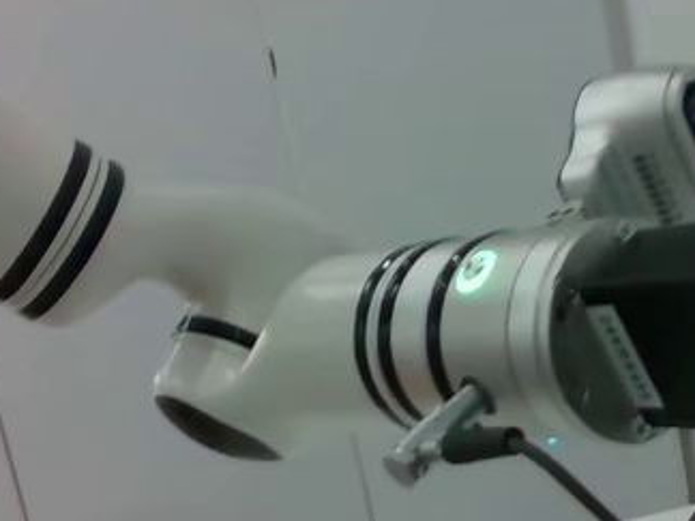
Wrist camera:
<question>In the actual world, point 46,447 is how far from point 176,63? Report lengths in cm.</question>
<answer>40.4 centimetres.</answer>
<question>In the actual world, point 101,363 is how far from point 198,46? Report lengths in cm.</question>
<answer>32.6 centimetres.</answer>
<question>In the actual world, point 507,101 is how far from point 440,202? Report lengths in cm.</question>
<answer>11.8 centimetres.</answer>
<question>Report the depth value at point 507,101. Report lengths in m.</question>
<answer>1.277 metres.</answer>
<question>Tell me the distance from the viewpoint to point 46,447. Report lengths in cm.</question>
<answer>134.3 centimetres.</answer>
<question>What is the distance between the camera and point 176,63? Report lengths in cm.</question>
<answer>128.8 centimetres.</answer>
